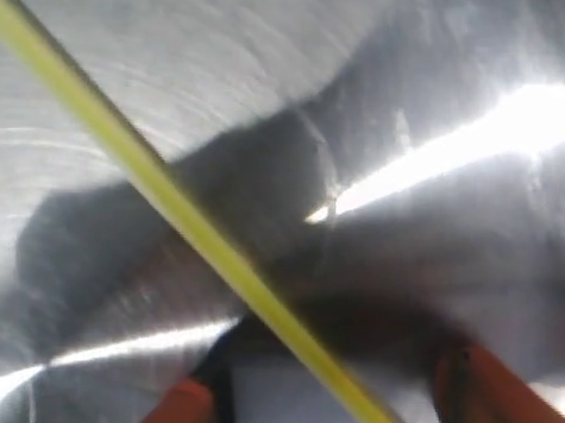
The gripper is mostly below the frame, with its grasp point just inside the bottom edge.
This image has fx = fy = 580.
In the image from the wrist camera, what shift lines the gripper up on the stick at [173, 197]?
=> Left: 32 mm; up: 43 mm.
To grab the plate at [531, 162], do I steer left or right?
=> Right.
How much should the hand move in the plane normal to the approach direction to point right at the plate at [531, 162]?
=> Right: 36 mm; up: 49 mm.
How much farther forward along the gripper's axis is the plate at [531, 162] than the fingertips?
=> 10 mm.
